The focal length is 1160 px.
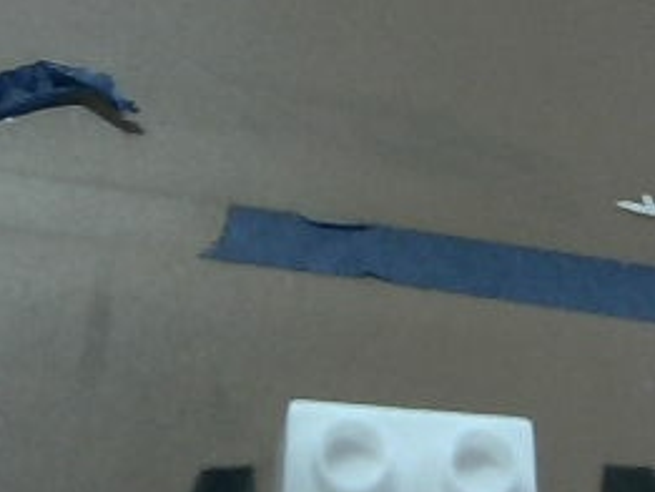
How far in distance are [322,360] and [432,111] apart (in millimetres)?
50

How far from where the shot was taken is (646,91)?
0.21 metres

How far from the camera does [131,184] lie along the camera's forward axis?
186 mm

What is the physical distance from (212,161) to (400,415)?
0.06 metres

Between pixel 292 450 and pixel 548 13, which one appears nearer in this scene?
pixel 292 450

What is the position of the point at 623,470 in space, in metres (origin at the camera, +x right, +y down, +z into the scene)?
(0.039, 0.030, 0.158)

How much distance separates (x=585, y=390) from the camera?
0.18m

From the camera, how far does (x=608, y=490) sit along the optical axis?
15.8 cm

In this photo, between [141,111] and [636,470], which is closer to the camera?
[636,470]

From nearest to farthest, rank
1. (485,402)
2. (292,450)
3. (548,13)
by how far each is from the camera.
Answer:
(292,450) → (485,402) → (548,13)

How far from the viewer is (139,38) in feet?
0.66

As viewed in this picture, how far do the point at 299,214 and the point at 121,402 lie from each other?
0.04m

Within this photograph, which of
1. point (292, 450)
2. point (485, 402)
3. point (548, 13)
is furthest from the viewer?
point (548, 13)

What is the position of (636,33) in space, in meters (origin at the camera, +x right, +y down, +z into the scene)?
(0.058, -0.040, 0.213)

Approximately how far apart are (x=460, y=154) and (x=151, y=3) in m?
0.06

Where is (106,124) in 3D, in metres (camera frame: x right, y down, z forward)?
(-0.036, -0.020, 0.191)

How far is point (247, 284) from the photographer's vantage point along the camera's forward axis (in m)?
0.18

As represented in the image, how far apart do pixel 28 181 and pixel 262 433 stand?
55 millimetres

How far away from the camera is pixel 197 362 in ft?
0.57

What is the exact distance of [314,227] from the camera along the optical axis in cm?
18.6

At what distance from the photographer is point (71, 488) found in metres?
0.16

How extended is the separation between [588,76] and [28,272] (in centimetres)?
10.3
